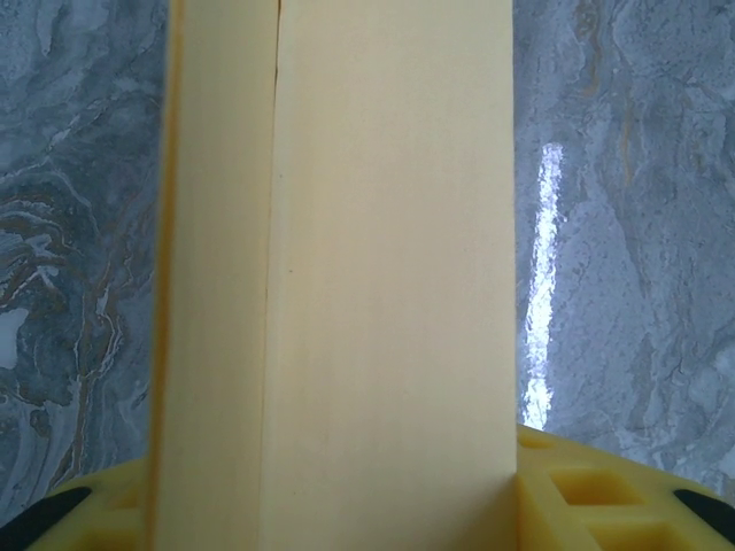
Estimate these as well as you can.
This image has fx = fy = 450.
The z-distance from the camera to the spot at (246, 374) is 5.8 cm.
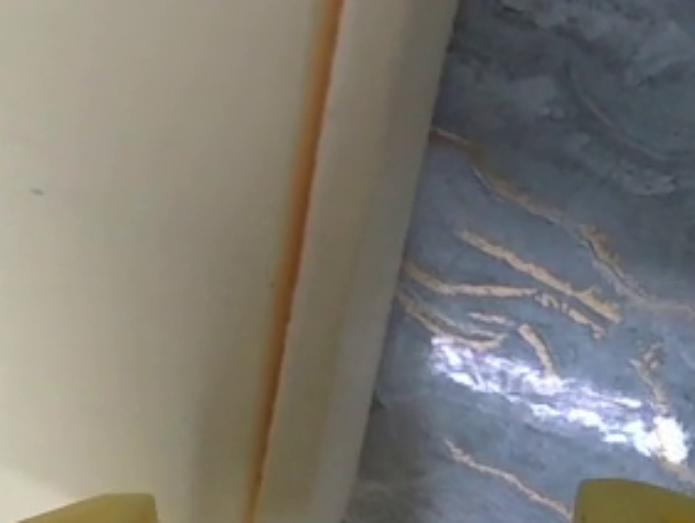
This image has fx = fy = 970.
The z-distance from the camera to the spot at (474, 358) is 13.1 cm.
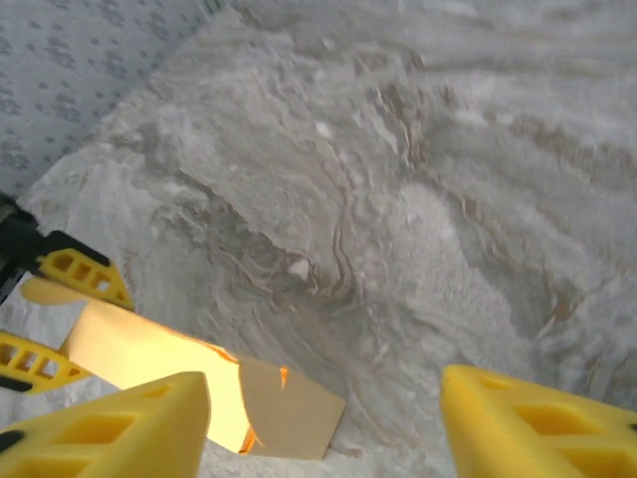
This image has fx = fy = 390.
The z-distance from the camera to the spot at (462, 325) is 27.1 cm.
